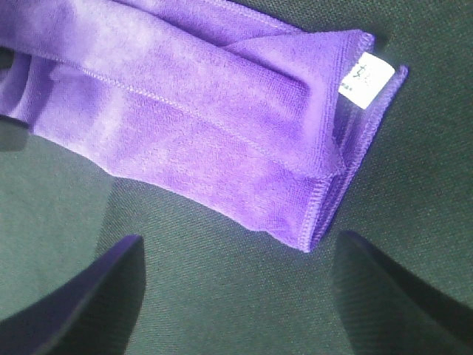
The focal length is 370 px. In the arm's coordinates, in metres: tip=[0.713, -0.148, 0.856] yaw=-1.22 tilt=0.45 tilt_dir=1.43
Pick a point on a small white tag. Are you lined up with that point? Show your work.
Small white tag: at (370, 74)
Spot straight below the gripper: (297, 199)
Offset right in the image ≈ 0.033 m
Offset up in the image ≈ 0.067 m
Image right, in the arm's axes = (cos(yaw), sin(yaw)) = (cos(-1.22), sin(-1.22)) = (0.344, -0.939)
Image up, in the arm's axes = (-sin(yaw), cos(yaw)) = (0.939, 0.344)
Move = offset right * image right + offset up * image up = 0.033 * (0.344, -0.939) + 0.067 * (0.939, 0.344) = (0.074, -0.008) m
New position = tip + move = (0.713, -0.148) + (0.074, -0.008) = (0.787, -0.156) m
Length of the move = sqrt(0.074^2 + (-0.008)^2) = 0.074 m
Lined up (within 0.02 m)? 0.074 >= 0.02, so no
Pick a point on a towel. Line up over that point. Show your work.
Towel: at (205, 100)
Spot straight below the gripper: (297, 199)
Offset right in the image ≈ -0.057 m
Offset up in the image ≈ 0.053 m
Image right, in the arm's axes = (cos(yaw), sin(yaw)) = (cos(-1.22), sin(-1.22)) = (0.344, -0.939)
Image up, in the arm's axes = (-sin(yaw), cos(yaw)) = (0.939, 0.344)
Move = offset right * image right + offset up * image up = -0.057 * (0.344, -0.939) + 0.053 * (0.939, 0.344) = (0.030, 0.072) m
New position = tip + move = (0.713, -0.148) + (0.030, 0.072) = (0.743, -0.076) m
Length of the move = sqrt(0.030^2 + 0.072^2) = 0.078 m
Lined up before the move (within 0.02 m)? 0.078 >= 0.02, so no
